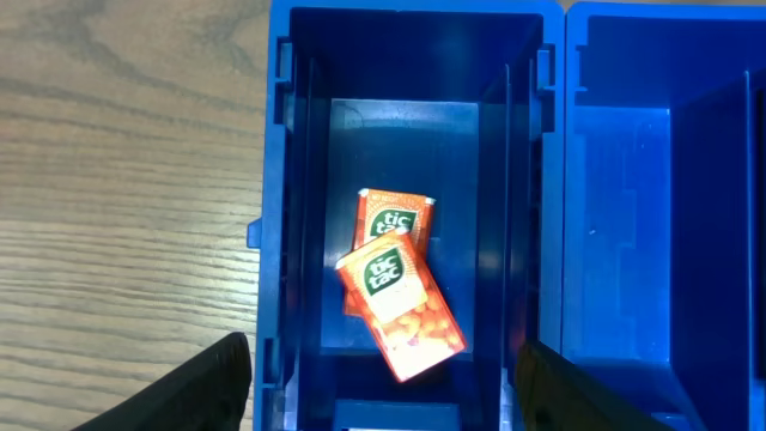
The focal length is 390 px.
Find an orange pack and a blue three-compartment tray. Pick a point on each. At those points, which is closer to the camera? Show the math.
Orange pack: at (389, 283), depth ≈ 16.6 cm
Blue three-compartment tray: at (572, 121), depth ≈ 12.6 cm
Depths: 12.6 < 16.6
Closer: blue three-compartment tray
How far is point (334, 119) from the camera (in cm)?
21.1
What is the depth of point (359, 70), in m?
0.177
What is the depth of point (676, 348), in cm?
19.2
